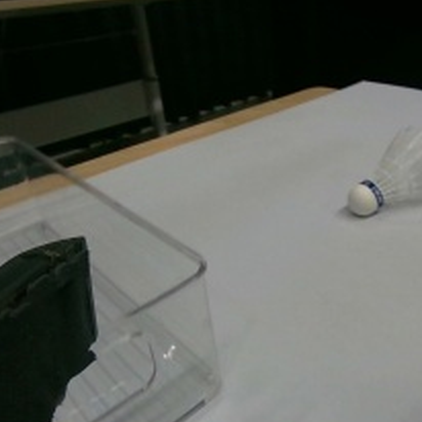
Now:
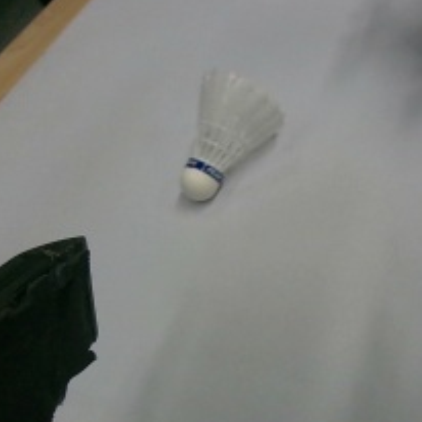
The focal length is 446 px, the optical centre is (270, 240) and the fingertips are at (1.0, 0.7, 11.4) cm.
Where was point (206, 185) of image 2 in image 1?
[370, 201]
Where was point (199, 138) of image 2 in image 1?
[377, 169]
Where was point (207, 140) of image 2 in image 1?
[383, 171]
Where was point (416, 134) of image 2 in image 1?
out of view
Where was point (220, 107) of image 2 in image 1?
[404, 150]
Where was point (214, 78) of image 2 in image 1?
[407, 132]
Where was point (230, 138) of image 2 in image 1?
[402, 175]
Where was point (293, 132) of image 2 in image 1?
out of view
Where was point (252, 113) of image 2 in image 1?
out of view
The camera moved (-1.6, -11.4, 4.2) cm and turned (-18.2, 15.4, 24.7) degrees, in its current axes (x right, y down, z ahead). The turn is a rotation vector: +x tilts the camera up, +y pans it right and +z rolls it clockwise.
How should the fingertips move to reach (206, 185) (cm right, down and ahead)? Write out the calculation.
In image 1: (370, 201)
Lens distortion: small
Corrected for the turn = (370, 201) rotated by (18.2, -15.4, -24.7) degrees = (195, 39)
Parallax in y = 39 - 185 = -146 px
Pixels from centre = 39 - 240 = -201 px
Depth = (focal length * move down - pixels from centre * move ahead) / parallax = (446 * (-11.4) - (-201) * 4.2) / (-146) = (-5084.4 - (-844.2)) / (-146) = -4240.2 / (-146) = 29.0 cm
Right of the camera = (x - centre x) * depth / focal length = (206 - 270) * 29.0 / 446 = -4.2 cm
Down from the camera = (y - centre y) * depth / focal length = (185 - 240) * 29.0 / 446 = -3.6 cm
Offset = (right, down, depth) - fingertips = (-4.2, -3.6, 29.0) - (1.0, 0.7, 11.4) = (-5.2, -4.3, 17.6) cm
Between the fingers? no
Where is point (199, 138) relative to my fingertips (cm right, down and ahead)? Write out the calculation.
In image 1: (377, 169)
Lens distortion: small
Corrected for the turn = (377, 169) rotated by (18.2, -15.4, -24.7) degrees = (187, 0)
Parallax in y = 0 - 138 = -138 px
Pixels from centre = 0 - 240 = -240 px
Depth = (focal length * move down - pixels from centre * move ahead) / parallax = (446 * (-11.4) - (-240) * 4.2) / (-138) = (-5084.4 - (-1008)) / (-138) = -4076.4 / (-138) = 29.5 cm
Right of the camera = (x - centre x) * depth / focal length = (199 - 270) * 29.5 / 446 = -4.7 cm
Down from the camera = (y - centre y) * depth / focal length = (138 - 240) * 29.5 / 446 = -6.7 cm
Offset = (right, down, depth) - fingertips = (-4.7, -6.7, 29.5) - (1.0, 0.7, 11.4) = (-5.7, -7.4, 18.1) cm
Between the fingers? no
